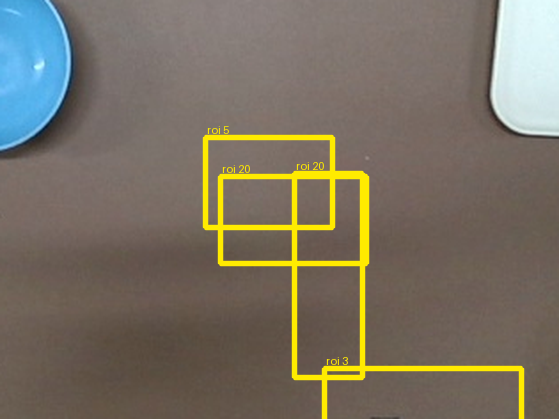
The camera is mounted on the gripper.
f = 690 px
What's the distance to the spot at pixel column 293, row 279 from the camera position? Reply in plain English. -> Depth: 57.2 cm.
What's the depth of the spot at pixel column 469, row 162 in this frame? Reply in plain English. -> Estimated at 57.3 cm.
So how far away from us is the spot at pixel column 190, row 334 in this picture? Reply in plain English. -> 56.9 cm.
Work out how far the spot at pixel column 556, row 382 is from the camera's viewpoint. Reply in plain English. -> Looks like 61.1 cm.
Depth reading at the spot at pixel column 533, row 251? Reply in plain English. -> It's 59.1 cm away.
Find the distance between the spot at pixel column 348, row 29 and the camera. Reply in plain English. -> Approximately 54.7 cm.
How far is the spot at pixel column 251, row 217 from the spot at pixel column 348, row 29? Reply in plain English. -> They're about 16.9 cm apart.
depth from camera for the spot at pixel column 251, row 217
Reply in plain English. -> Roughly 56.0 cm from the viewpoint.
